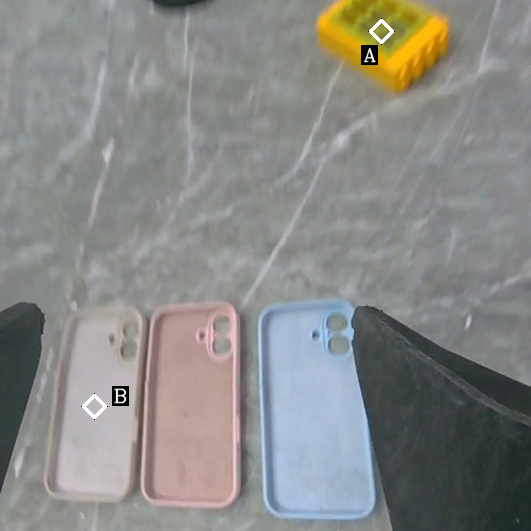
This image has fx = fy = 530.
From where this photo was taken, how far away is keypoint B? Approx. 440 mm.
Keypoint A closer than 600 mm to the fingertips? Yes.
